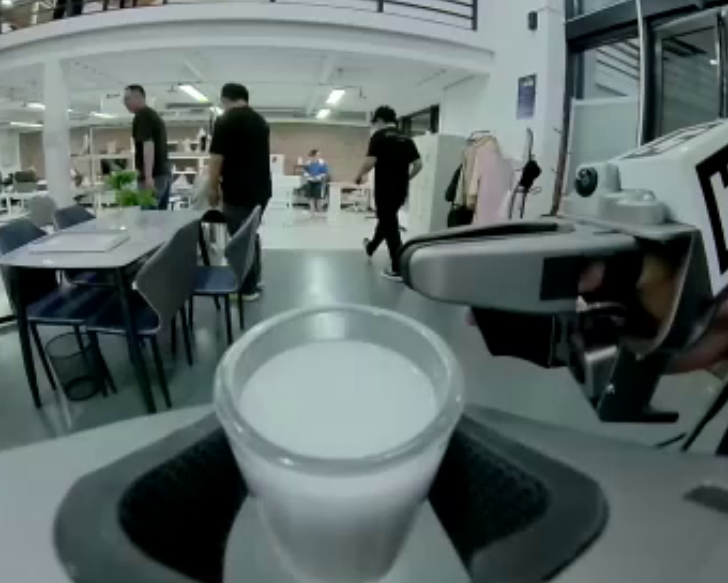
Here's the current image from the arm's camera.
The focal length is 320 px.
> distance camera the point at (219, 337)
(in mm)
1974 millimeters
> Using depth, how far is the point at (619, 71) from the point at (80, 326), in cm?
460.9 centimeters
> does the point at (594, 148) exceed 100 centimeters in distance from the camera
Yes
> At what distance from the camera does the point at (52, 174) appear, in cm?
271.5 centimeters
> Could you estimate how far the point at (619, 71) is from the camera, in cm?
233.8 centimeters
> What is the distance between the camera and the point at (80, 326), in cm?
110.4 centimeters
